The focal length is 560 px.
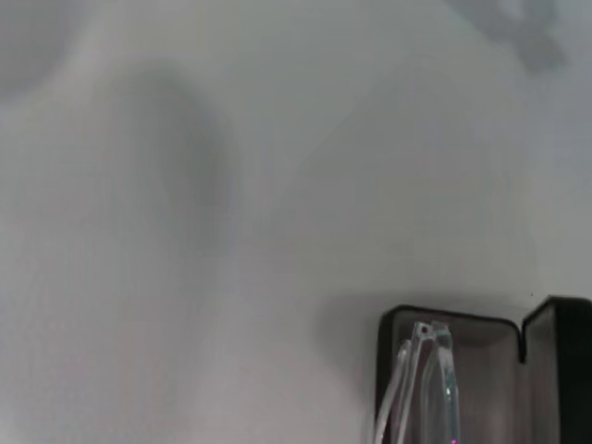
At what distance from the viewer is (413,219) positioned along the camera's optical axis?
294 millimetres

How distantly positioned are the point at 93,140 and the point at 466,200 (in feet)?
0.632

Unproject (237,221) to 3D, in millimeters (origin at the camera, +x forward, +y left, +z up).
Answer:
(274, 32, 1)

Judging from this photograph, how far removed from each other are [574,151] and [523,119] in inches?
1.36

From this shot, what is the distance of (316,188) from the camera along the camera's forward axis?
28.7 centimetres

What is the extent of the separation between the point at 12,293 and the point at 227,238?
97mm

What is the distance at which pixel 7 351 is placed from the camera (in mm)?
243

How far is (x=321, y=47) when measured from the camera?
0.308 meters

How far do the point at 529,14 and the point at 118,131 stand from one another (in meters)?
0.254

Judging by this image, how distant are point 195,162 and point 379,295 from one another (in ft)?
0.371

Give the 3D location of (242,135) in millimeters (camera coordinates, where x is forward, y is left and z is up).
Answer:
(285, 30, 45)

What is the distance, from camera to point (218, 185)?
276mm

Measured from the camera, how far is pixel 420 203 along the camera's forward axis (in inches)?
11.66

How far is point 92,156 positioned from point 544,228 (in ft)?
0.778

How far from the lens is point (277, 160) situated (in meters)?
0.286

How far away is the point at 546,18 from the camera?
0.349 metres

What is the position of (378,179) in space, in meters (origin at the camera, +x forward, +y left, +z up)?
(0.295, -0.040, 0.023)

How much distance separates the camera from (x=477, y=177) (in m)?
0.306
